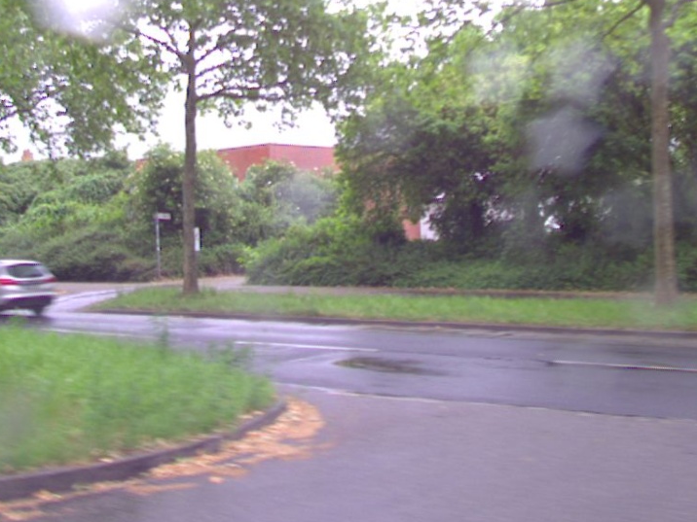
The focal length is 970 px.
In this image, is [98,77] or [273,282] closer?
[98,77]

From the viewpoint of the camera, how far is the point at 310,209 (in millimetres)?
45431

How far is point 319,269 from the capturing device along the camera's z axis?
30931mm

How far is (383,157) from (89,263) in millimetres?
15157

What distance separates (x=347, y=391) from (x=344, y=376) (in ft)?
4.23

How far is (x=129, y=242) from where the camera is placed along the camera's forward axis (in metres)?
39.4

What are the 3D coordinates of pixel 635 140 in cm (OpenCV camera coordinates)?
(676, -281, 2370)

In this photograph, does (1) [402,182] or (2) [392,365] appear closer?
(2) [392,365]

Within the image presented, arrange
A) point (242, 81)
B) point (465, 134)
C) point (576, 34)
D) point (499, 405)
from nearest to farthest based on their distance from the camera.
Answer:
point (499, 405) → point (576, 34) → point (242, 81) → point (465, 134)

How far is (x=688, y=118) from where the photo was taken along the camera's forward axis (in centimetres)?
2333

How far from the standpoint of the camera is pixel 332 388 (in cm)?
1194

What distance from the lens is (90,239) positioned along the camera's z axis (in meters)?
41.0

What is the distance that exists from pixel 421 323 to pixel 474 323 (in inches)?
45.4

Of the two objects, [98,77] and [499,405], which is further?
[98,77]

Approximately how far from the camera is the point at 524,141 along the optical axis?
974 inches

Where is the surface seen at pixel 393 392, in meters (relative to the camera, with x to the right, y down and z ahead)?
(0.51, 1.51, 11.61)

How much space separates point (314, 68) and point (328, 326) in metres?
8.74

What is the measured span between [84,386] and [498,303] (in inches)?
557

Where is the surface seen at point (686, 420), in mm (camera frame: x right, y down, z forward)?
(3156, 1454, 9469)

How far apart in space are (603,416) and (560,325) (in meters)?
8.54

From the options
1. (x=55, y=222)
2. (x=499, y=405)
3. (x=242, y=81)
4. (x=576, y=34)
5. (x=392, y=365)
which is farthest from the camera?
(x=55, y=222)

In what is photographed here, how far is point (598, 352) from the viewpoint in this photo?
1542 centimetres

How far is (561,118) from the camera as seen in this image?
78.7 feet
